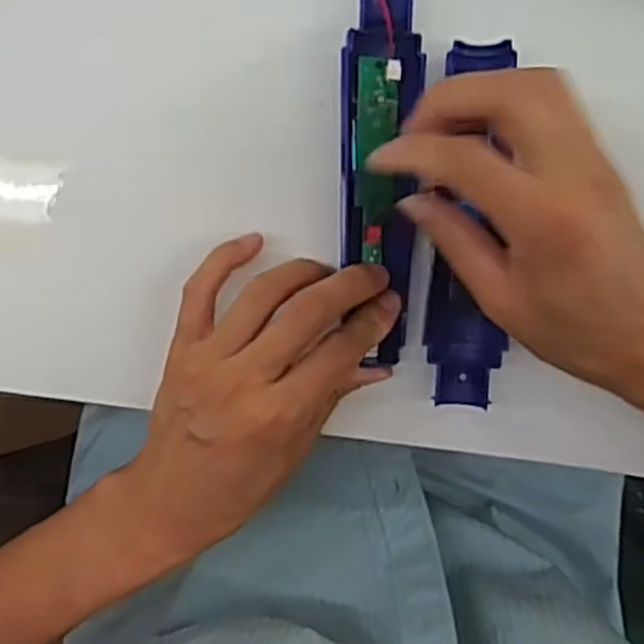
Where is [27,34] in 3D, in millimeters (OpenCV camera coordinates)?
(-146, -142, 384)

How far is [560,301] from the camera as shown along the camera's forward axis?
0.299 m

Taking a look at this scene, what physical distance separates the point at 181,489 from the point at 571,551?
0.295m

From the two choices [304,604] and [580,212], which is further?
[304,604]

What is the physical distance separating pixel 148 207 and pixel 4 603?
0.672 feet

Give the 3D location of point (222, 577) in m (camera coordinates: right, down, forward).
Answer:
(-0.056, 0.145, 0.445)

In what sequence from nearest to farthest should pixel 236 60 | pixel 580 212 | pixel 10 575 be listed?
pixel 580 212 → pixel 10 575 → pixel 236 60

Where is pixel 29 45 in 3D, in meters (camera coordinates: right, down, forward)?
(-0.146, -0.138, 0.386)

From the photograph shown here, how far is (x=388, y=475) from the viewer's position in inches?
18.27

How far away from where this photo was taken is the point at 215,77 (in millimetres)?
400

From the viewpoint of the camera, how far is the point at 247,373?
33.2 centimetres

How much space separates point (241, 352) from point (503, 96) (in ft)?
0.489

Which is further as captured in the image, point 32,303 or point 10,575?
point 32,303

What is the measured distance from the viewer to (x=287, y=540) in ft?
1.499

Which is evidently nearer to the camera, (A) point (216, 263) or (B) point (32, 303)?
(A) point (216, 263)

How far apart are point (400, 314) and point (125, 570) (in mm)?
175

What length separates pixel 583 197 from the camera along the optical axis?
29.2cm

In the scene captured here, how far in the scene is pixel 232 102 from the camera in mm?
403

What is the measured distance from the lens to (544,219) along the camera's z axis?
29.1 centimetres

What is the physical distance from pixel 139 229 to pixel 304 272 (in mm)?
116

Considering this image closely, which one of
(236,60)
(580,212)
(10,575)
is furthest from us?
(236,60)

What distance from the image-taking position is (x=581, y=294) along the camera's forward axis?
0.970ft

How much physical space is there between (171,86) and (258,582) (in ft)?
0.903
